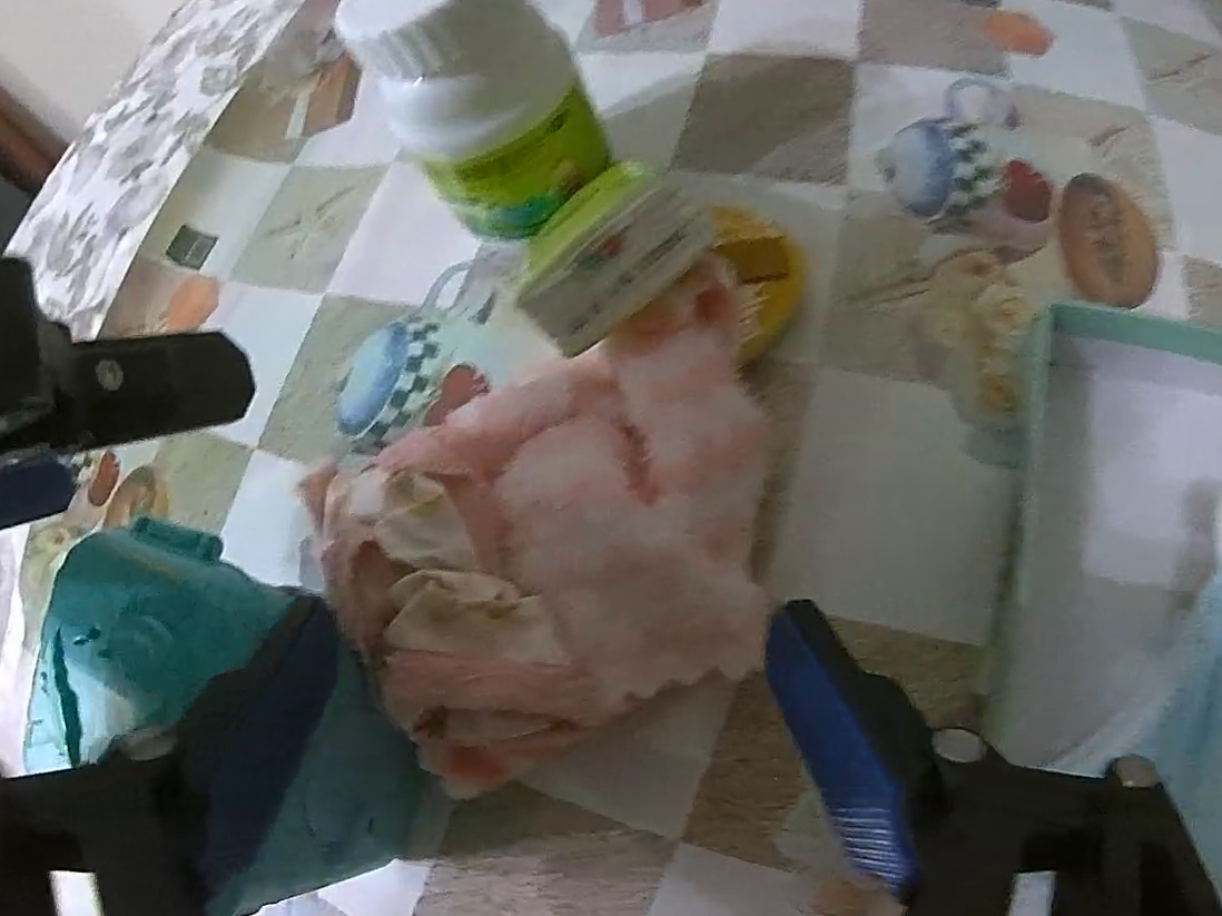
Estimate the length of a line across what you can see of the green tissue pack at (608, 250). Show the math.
True span ≈ 4.6 cm
Opposite edges: (529, 316), (682, 189)
Apparent span = √((682 - 529)² + (316 - 189)²) = 199 px
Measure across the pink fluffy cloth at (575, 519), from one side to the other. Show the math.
True span ≈ 8.3 cm
Opposite edges: (502, 388), (669, 689)
Apparent span = √((669 - 502)² + (689 - 388)²) = 344 px
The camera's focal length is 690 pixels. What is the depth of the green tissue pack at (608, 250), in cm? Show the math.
Depth = focal length × true span / apparent span = 690 × 4.6 / 199 = 15.9 cm
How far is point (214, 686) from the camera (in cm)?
8.4
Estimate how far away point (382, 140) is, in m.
0.28
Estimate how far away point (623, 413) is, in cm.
16.1
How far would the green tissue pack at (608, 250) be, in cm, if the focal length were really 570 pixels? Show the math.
Depth = focal length × true span / apparent span = 570 × 4.6 / 199 = 13.2 cm
